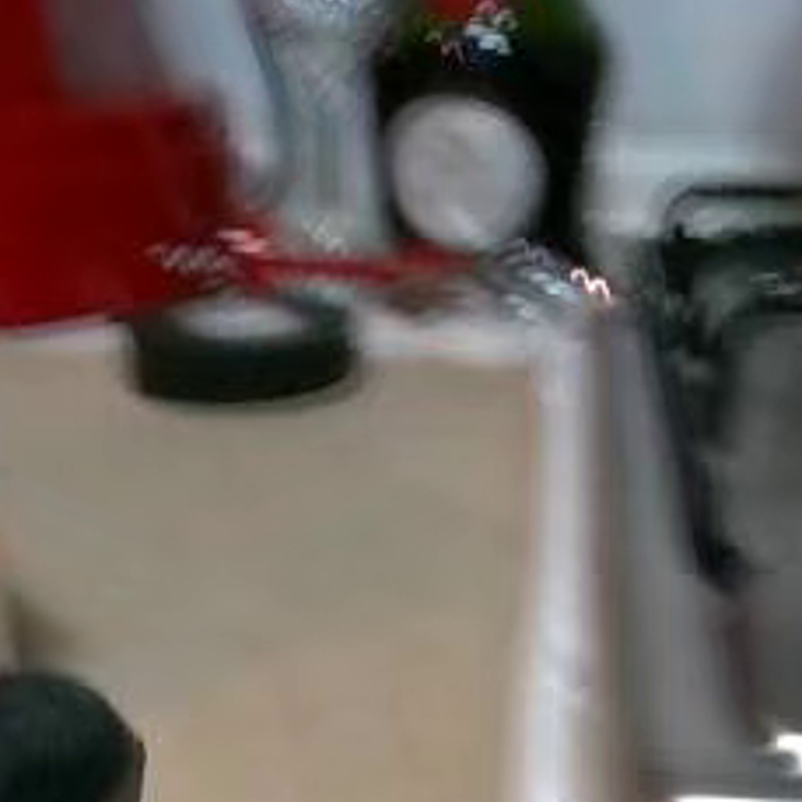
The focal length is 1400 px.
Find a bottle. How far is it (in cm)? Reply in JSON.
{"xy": [488, 68], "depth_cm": 51.9}
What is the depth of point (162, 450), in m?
0.353
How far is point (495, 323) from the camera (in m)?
0.476
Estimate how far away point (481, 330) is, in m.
0.467
